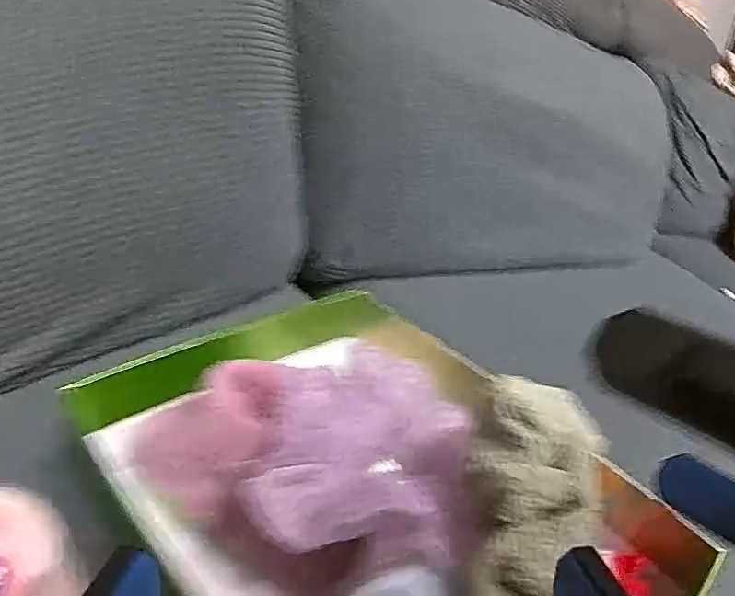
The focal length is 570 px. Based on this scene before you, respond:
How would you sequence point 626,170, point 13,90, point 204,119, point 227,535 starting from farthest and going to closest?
point 626,170 → point 204,119 → point 13,90 → point 227,535

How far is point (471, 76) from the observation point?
53.8 centimetres

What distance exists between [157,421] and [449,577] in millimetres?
167

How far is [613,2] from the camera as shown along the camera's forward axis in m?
0.87

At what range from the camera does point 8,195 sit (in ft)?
0.94

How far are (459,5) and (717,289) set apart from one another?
626 mm

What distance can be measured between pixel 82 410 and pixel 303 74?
345 millimetres

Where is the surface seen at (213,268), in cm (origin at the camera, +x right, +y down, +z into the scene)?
(-11.5, -2.5, 41.7)

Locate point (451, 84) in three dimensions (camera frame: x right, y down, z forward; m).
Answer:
(0.081, -0.213, 0.527)

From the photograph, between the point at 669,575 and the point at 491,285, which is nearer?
the point at 669,575

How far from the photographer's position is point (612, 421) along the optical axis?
0.41m

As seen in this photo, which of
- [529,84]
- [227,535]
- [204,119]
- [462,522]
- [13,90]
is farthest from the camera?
[529,84]

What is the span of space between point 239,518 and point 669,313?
620 mm

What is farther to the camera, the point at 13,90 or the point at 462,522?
the point at 13,90

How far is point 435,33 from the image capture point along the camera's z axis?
510 millimetres

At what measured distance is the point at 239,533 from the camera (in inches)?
9.21

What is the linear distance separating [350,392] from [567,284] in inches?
18.98

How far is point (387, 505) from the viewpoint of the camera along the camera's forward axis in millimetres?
185

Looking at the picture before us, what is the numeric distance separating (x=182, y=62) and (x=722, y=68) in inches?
60.63

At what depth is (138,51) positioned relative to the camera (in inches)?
12.81

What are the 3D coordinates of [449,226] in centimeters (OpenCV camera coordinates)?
(8.2, -7.4, 57.0)

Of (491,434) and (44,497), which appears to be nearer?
(491,434)

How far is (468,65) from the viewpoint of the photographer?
1.759 ft
